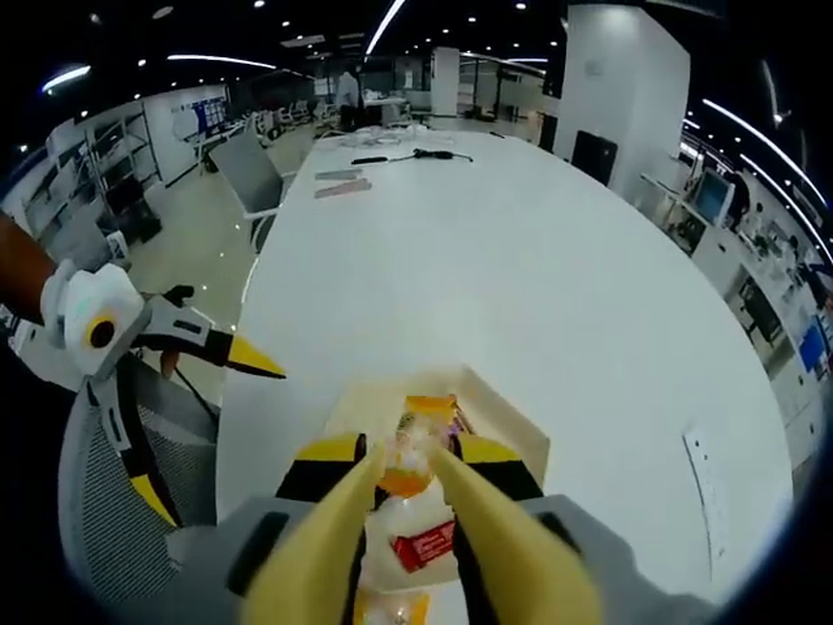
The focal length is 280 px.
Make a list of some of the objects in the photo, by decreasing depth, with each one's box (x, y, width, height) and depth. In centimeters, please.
- gray mesh chair: [211, 129, 74, 124], 96.9 cm
- red candy packet: [390, 520, 64, 53], 16.1 cm

